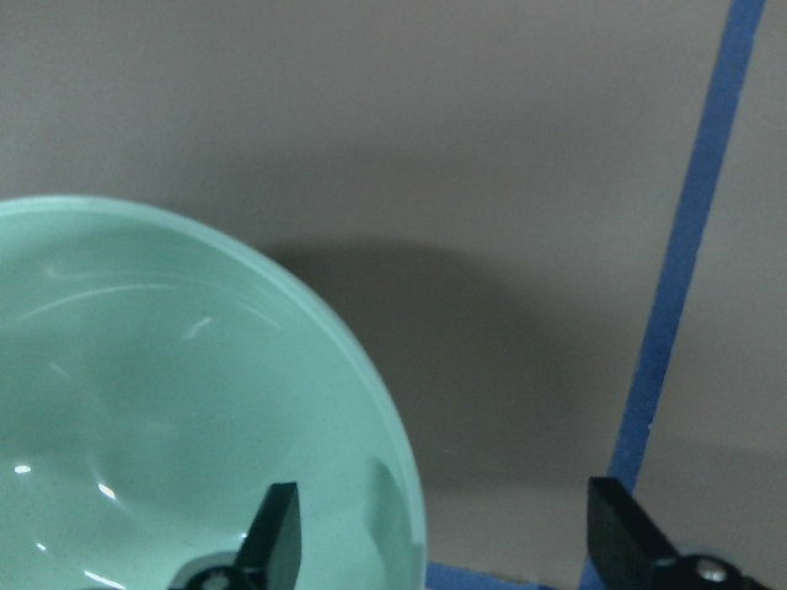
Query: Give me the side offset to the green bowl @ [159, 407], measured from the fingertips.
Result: Best guess: 9 cm left.
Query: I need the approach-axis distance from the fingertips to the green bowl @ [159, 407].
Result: Approx. 3 cm.
